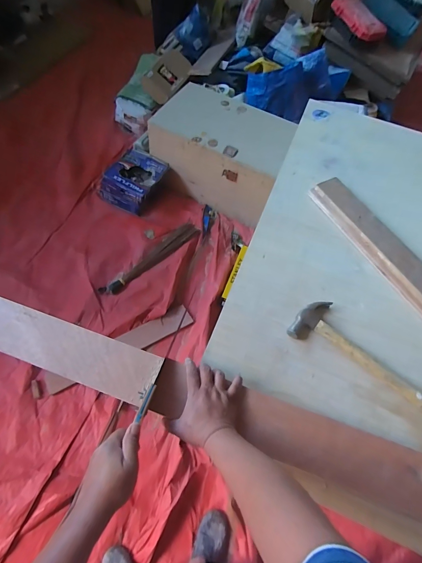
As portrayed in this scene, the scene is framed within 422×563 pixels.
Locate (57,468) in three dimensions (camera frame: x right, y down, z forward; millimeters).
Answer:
(-593, 717, 1160)

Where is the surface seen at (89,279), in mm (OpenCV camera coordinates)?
(-621, -14, 1519)

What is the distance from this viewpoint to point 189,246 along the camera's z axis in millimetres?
1672

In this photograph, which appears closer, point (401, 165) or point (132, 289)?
point (401, 165)

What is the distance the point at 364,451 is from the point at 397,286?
15.68 inches

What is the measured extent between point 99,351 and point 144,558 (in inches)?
36.63

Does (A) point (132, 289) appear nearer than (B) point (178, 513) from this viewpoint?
No

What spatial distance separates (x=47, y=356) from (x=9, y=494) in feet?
2.95

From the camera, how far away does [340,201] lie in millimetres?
861

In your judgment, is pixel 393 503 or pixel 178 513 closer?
pixel 393 503

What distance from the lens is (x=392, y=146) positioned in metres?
1.02

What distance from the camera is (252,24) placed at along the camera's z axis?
210.0 cm

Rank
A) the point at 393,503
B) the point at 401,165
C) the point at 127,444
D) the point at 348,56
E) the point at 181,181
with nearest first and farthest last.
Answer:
the point at 127,444, the point at 393,503, the point at 401,165, the point at 181,181, the point at 348,56

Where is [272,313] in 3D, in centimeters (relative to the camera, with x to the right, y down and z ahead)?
(14.2, 7.3, 72.6)

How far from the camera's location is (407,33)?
1.93 metres

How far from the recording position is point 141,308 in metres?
1.49

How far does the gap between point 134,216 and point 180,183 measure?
0.33 meters

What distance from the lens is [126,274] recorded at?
1565 millimetres

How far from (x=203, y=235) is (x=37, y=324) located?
1178mm

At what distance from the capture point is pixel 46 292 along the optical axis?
57.68 inches

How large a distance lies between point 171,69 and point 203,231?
112.4 centimetres

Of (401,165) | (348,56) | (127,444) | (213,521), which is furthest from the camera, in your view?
(348,56)

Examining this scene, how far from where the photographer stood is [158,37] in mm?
2159
